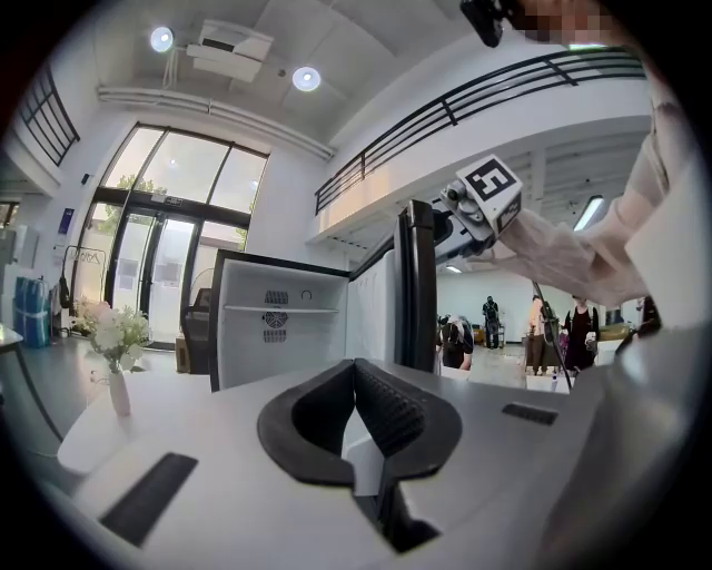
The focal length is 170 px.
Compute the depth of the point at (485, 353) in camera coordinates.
3.94 m
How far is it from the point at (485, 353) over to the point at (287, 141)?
7.83 m
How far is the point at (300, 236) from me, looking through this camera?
3.52 m
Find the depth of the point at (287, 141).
3.26 m
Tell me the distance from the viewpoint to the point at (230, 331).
0.48 m
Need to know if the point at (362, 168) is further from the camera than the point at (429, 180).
yes
